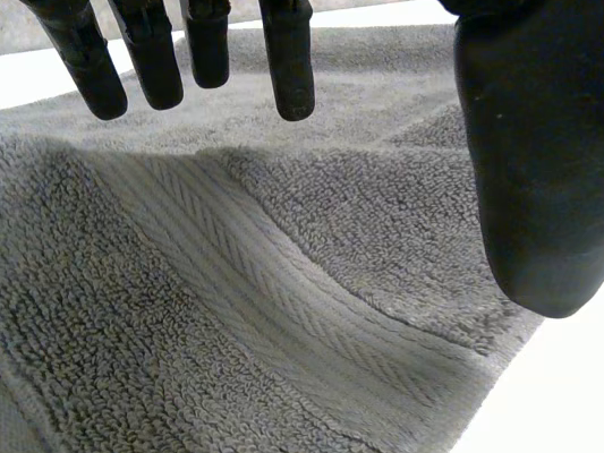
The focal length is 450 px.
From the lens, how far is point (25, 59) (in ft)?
1.807

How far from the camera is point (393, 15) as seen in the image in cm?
74.2

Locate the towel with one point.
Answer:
(212, 315)

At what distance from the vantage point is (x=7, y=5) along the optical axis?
1.830 feet

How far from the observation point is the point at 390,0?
903mm
